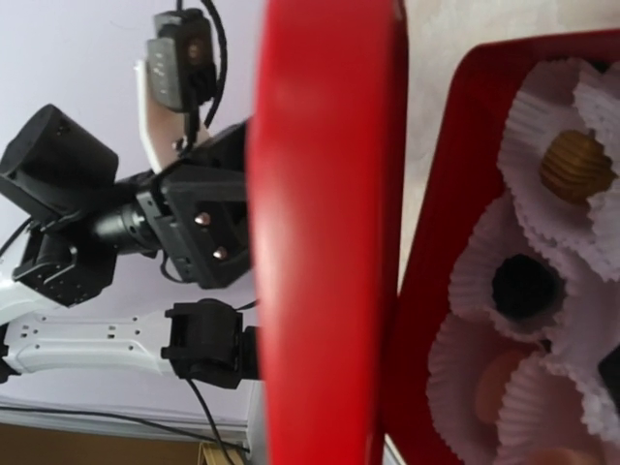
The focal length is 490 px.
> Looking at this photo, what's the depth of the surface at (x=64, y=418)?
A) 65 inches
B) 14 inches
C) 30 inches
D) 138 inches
C) 30 inches
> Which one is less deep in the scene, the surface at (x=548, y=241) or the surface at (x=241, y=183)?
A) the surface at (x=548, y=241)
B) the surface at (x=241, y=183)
A) the surface at (x=548, y=241)
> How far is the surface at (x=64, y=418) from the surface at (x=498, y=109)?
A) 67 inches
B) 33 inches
B) 33 inches
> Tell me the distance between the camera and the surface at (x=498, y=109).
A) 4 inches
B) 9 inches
B) 9 inches
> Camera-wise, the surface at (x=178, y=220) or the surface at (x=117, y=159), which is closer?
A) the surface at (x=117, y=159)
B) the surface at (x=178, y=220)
B) the surface at (x=178, y=220)
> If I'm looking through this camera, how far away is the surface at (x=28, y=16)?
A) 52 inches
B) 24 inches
B) 24 inches
